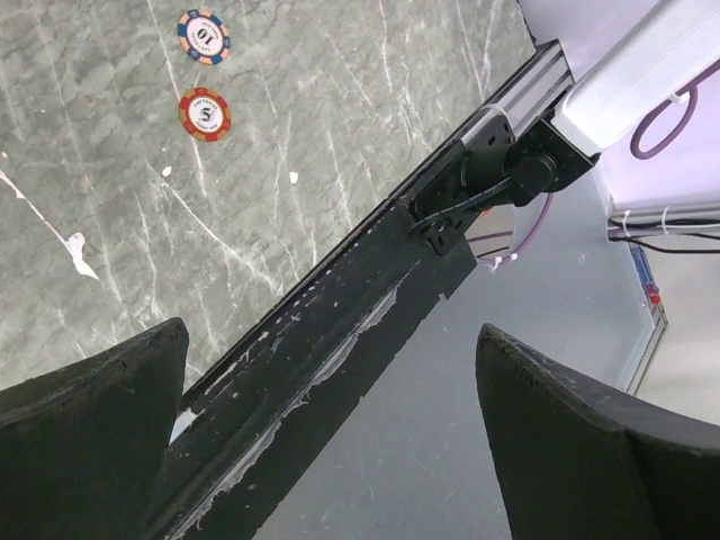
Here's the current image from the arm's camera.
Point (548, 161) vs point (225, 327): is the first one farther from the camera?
yes
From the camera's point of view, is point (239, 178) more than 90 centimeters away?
no
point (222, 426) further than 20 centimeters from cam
yes
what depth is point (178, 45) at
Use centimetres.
35.3 centimeters
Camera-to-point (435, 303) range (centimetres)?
51.8 centimeters
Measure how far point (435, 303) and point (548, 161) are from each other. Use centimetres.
17.9 centimeters
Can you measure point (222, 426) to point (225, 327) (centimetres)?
7.6 centimeters
